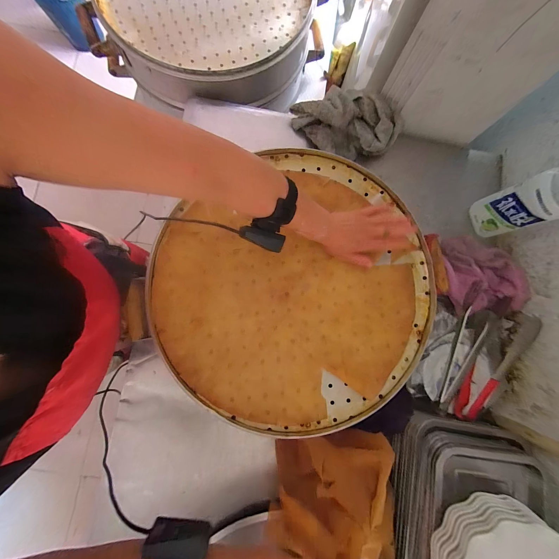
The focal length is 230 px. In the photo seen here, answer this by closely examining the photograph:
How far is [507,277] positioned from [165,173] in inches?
26.40

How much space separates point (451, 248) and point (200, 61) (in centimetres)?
73.1

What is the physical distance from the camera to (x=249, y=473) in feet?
1.698

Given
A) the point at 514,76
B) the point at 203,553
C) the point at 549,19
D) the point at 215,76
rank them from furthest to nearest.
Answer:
1. the point at 215,76
2. the point at 514,76
3. the point at 549,19
4. the point at 203,553

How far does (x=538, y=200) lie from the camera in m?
0.434

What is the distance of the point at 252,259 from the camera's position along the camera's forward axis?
0.454m

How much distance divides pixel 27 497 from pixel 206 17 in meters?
2.079

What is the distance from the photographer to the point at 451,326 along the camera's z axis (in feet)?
1.697

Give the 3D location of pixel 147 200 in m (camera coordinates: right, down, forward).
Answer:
(-0.367, -0.219, 0.654)

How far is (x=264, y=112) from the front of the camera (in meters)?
0.597

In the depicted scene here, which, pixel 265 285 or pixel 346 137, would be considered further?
pixel 346 137

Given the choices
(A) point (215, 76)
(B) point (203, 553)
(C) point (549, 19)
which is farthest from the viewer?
(A) point (215, 76)

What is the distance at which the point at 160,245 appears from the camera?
1.436 ft

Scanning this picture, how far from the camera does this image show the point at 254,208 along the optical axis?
0.329 metres

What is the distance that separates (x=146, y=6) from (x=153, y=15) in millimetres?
26

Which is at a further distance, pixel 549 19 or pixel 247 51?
pixel 247 51

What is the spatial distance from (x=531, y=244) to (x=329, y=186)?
46.3 centimetres

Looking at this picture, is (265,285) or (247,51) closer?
(265,285)

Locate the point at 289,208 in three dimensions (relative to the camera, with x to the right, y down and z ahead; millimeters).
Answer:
(14, -105, 346)

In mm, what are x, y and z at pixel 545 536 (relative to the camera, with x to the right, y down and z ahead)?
(374, 362, 331)

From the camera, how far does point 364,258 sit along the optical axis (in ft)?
1.421

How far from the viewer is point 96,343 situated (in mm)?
243

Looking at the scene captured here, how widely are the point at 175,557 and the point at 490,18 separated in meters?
0.854
